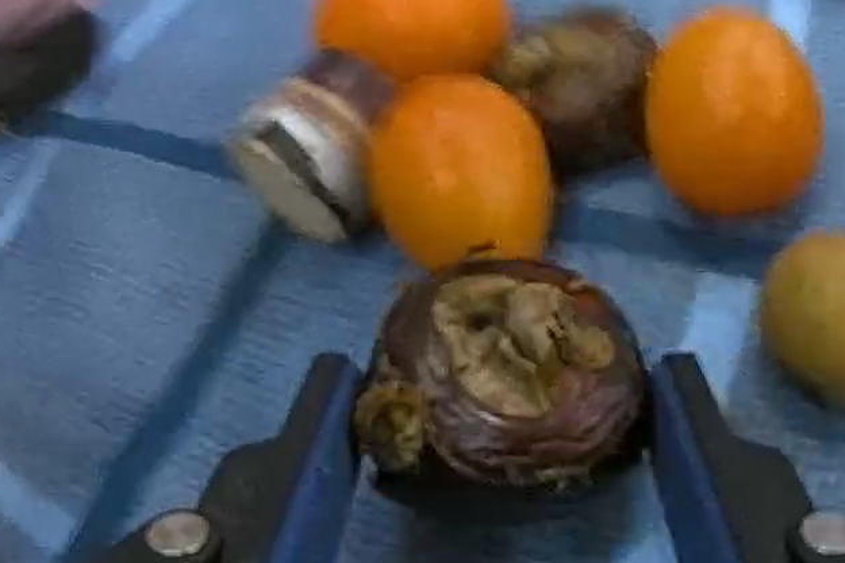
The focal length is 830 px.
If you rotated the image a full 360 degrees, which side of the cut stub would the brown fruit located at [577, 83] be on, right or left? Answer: right
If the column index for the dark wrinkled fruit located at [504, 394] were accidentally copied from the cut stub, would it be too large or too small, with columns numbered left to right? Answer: too small
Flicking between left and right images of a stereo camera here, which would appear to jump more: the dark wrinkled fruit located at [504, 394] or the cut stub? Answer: the dark wrinkled fruit
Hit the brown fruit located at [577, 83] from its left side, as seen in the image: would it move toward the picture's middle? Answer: no
